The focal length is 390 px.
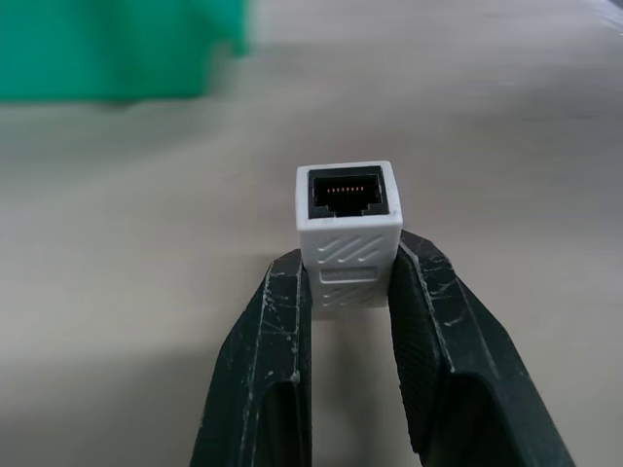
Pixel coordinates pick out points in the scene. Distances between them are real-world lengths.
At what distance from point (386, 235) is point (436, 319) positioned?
22 mm

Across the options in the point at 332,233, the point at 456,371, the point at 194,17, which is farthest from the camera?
the point at 194,17

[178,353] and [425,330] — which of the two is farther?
[178,353]

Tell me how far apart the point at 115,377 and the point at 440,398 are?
0.08 metres

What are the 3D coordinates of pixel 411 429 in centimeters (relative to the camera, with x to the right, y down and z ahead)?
(1.8, 3.5, 6.9)

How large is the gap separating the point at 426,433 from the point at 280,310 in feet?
0.10

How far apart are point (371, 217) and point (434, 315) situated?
24 mm

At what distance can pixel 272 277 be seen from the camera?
77 millimetres

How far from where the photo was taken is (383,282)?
89 mm

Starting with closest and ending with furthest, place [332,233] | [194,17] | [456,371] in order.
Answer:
[456,371] < [332,233] < [194,17]

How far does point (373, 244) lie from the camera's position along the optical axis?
0.08 meters

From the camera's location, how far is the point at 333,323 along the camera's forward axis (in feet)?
0.32

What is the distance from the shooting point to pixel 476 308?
0.06 meters

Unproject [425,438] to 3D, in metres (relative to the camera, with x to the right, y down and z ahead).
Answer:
(0.019, 0.034, 0.064)

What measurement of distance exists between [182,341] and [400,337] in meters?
0.06

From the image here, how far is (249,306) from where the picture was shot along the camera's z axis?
70 mm

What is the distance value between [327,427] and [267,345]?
0.03 meters

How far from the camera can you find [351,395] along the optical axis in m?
0.09

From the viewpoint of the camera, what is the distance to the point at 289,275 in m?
0.08

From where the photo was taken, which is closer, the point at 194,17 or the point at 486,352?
the point at 486,352

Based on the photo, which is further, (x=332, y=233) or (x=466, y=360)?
(x=332, y=233)

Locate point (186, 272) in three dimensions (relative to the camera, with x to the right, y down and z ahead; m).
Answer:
(-0.036, 0.011, 0.112)

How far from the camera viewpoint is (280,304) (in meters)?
0.07
